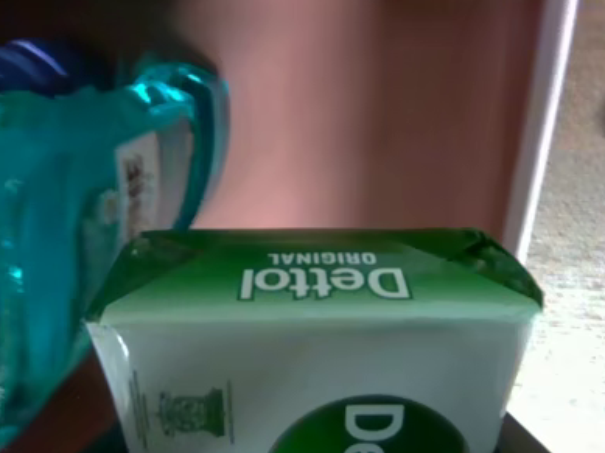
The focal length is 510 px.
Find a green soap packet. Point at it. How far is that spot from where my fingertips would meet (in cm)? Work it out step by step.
Where the fingertips would meet: pixel (297, 414), depth ≈ 9.5 cm
Green soap packet: pixel (311, 349), depth ≈ 5.9 cm
Forward = object depth − fingertip depth = 5.9 − 9.5 = -3.6 cm
Right of the fingertips ≈ 0.2 cm
Down from the fingertips ≈ -2.1 cm
Total distance = √(forward² + right² + down²) = √((-3.6)² + 0.2² + (-2.1)²) = 4.2 cm
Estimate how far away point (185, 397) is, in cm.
6.2
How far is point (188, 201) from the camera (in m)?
0.170
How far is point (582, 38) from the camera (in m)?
0.181
